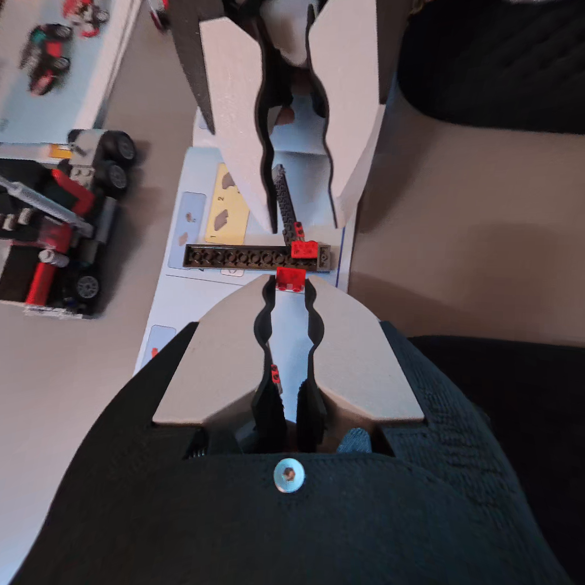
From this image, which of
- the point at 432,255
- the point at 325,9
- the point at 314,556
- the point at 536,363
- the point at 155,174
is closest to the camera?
the point at 314,556

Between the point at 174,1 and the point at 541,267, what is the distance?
0.763ft

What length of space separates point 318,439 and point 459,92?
23.4cm

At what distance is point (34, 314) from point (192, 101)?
192 millimetres

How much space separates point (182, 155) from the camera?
19.7 centimetres

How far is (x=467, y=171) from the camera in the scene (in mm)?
176

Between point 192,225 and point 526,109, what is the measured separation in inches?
9.08

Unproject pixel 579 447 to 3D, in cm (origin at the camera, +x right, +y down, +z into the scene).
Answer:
(13.3, 7.3, 11.9)

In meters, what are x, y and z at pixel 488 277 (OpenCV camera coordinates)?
(0.120, -0.009, 0.160)

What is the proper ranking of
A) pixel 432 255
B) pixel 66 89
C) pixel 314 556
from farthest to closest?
pixel 66 89
pixel 432 255
pixel 314 556

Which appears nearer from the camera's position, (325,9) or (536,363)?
(325,9)

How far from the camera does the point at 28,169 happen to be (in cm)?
13.5

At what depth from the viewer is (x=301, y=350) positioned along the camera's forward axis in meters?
0.159

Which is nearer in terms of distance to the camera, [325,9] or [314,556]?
[314,556]

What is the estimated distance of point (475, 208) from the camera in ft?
0.557

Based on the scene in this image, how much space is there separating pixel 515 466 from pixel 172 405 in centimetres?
15.6

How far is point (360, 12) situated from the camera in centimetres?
10.0

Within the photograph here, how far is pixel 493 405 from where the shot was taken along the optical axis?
0.126m

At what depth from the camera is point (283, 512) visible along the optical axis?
4.4cm

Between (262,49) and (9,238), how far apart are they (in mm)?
158

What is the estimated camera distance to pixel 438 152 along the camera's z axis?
18.1 cm

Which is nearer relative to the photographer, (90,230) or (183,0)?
(183,0)

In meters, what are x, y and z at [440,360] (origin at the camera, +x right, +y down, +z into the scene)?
(0.077, 0.036, 0.134)
